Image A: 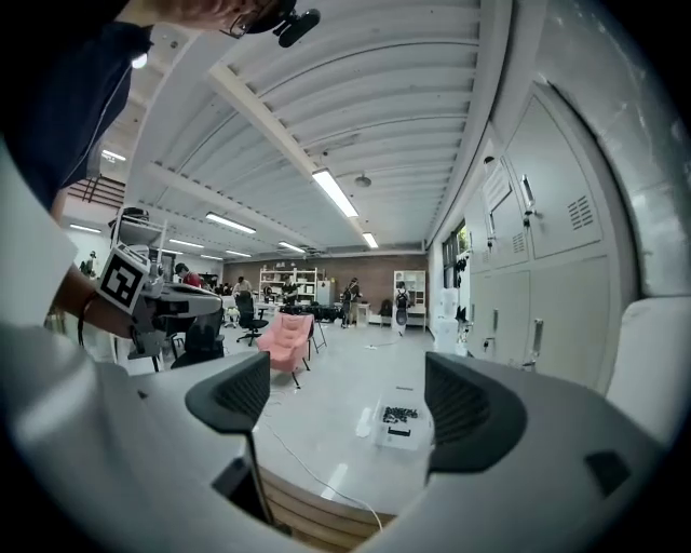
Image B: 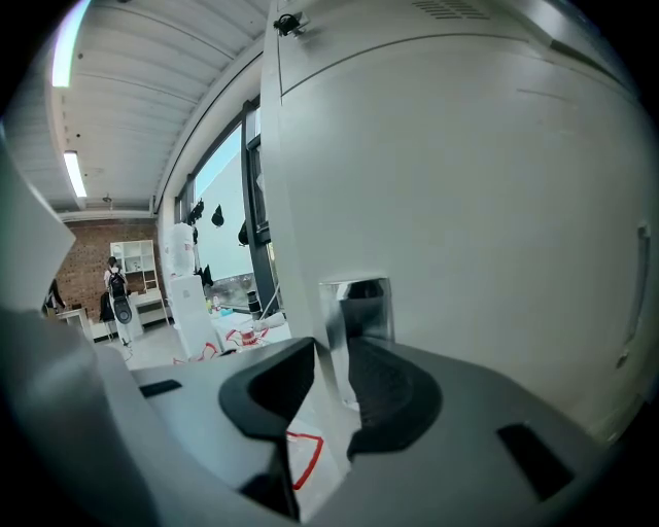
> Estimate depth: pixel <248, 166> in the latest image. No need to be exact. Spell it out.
four feet
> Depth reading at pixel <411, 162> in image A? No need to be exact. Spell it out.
six feet
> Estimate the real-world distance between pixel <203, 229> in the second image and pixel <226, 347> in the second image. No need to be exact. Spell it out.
five feet
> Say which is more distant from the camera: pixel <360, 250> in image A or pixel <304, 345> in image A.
pixel <360, 250> in image A
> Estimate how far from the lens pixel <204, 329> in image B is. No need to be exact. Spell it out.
three feet
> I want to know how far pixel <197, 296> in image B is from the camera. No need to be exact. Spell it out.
three feet
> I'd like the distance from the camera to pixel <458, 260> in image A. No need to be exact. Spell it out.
ten feet
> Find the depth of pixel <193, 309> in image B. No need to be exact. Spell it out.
three feet
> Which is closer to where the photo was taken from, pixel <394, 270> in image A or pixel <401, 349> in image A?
pixel <401, 349> in image A
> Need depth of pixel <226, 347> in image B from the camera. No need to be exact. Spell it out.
four feet
